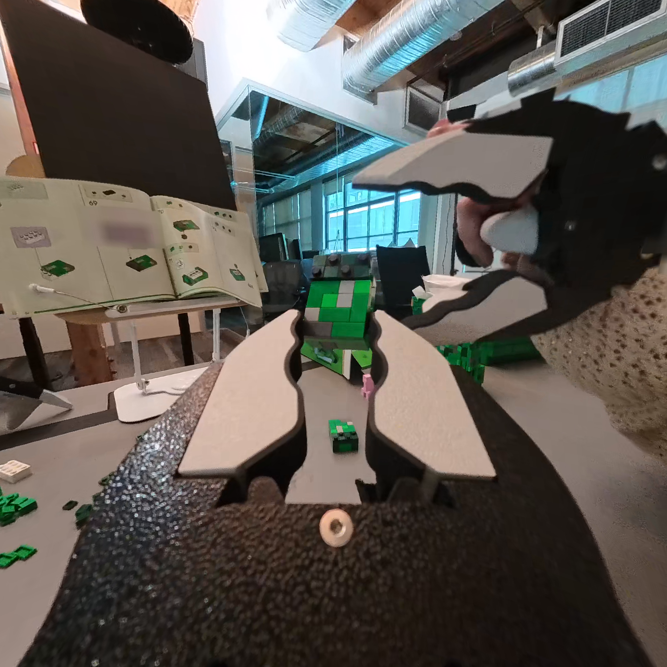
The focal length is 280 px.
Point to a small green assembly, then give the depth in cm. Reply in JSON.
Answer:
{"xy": [343, 435], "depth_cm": 35.5}

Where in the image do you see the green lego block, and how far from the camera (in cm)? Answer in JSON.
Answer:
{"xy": [337, 314], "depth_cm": 13.7}

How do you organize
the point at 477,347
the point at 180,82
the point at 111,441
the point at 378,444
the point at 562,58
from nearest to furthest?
the point at 378,444 < the point at 111,441 < the point at 477,347 < the point at 180,82 < the point at 562,58

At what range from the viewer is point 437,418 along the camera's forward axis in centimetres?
7.5

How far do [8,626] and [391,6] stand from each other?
451.4 centimetres

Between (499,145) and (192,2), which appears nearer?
(499,145)

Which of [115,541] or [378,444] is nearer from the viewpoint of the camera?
[115,541]

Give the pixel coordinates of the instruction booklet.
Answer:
[119, 245]

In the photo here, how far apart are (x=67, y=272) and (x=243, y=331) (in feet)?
11.561

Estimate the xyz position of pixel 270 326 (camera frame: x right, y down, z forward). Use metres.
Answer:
(-0.026, -0.003, 0.113)

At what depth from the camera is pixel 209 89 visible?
2.944 meters

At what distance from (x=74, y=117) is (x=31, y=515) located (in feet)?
1.671

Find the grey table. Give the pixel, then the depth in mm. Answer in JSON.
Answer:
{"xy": [541, 415], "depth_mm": 431}

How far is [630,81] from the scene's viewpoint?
2.845 metres

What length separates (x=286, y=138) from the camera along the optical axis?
4.651 m

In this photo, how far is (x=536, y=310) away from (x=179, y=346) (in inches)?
140.26

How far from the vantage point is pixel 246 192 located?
3.733 meters

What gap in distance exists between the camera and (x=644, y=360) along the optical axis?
0.647 ft

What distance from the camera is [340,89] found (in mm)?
2890

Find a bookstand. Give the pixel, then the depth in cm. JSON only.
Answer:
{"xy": [144, 400], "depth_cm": 47.4}

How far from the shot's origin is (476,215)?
0.190 metres

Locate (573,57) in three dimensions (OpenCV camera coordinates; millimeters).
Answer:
(2116, -2435, 2472)
